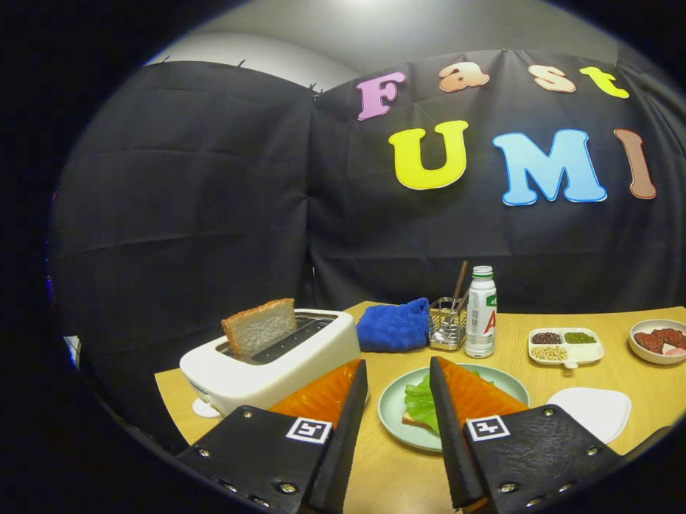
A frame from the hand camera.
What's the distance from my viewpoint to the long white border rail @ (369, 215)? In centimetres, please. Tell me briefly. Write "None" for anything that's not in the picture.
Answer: None
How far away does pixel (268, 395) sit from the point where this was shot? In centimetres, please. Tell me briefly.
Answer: Depth: 14.9 cm.
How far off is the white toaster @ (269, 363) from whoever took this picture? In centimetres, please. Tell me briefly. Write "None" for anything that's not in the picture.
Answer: Depth: 18.6 cm.
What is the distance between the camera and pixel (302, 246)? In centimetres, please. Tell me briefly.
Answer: 114.1 cm.
